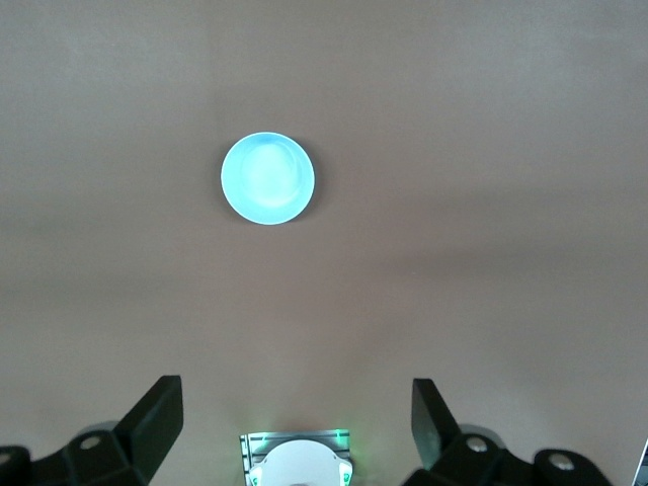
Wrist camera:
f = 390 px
how much do we shift the wrist sideways to center the fingers on the blue bowl at (266, 174)
[A] left: 7cm
[B] right: 7cm
[A]
how far forward must the claw go to be level with the blue bowl at (266, 174)
[A] 83cm
[B] 40cm
[C] 357cm
[D] 172cm
[B]
